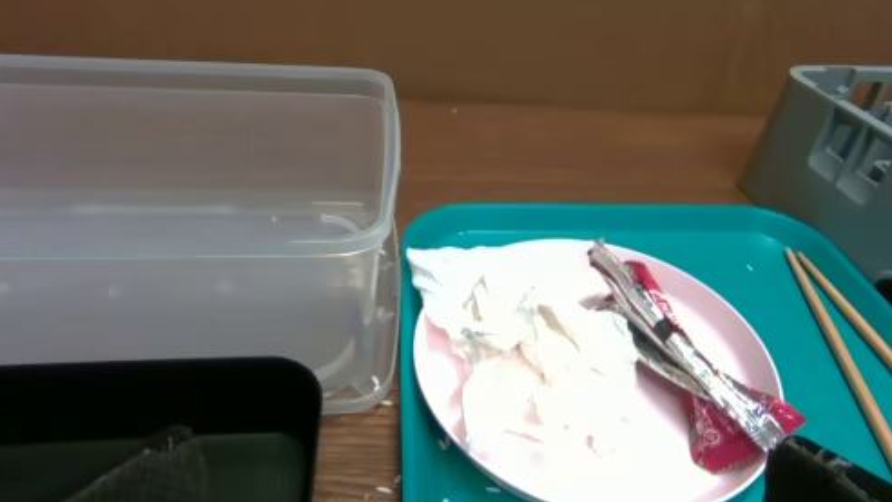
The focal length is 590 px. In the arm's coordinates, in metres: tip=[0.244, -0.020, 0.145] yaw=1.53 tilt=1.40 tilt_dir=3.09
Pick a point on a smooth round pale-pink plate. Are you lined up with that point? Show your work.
Smooth round pale-pink plate: at (640, 486)
Where the gripper would land, going straight down: below the picture
Gap right in the picture: about 0.083 m
Gap up in the picture: about 0.091 m
Picture right, in the arm's axes = (cos(yaw), sin(yaw)) = (cos(1.53), sin(1.53)) = (0.041, 0.999)
Picture up, in the arm's axes = (-sin(yaw), cos(yaw)) = (-0.999, 0.041)
Move = gap right * picture right + gap up * picture up = 0.083 * (0.041, 0.999) + 0.091 * (-0.999, 0.041) = (-0.088, 0.087) m
New position = tip + move = (0.244, -0.020) + (-0.088, 0.087) = (0.156, 0.067) m
Length of the move = sqrt((-0.088)^2 + 0.087^2) = 0.124 m
Lined up (within 0.02 m)? 0.124 >= 0.02, so no
